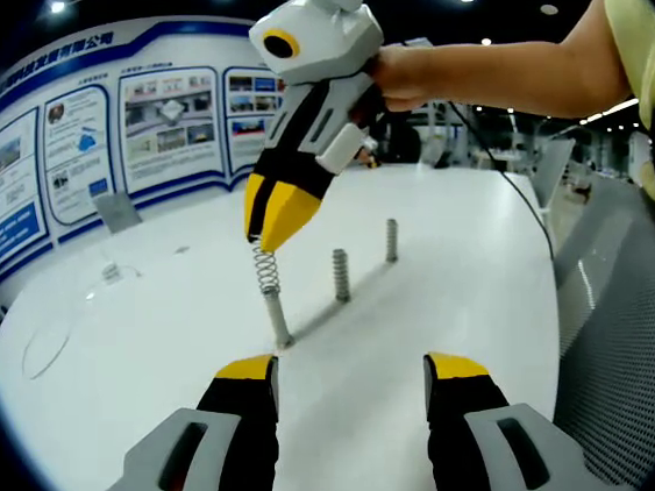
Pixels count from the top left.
- Distance of the spot at pixel x=330, y=247 from the lens? No need to be exact.
- Its depth is about 0.40 m.
- How far do you reckon the spot at pixel x=307, y=233 is from the spot at pixel x=520, y=371? No need to be exact.
- Approximately 0.40 m.
- Which is nearer in depth, the spot at pixel x=355, y=269 or the spot at pixel x=527, y=143?
- the spot at pixel x=355, y=269
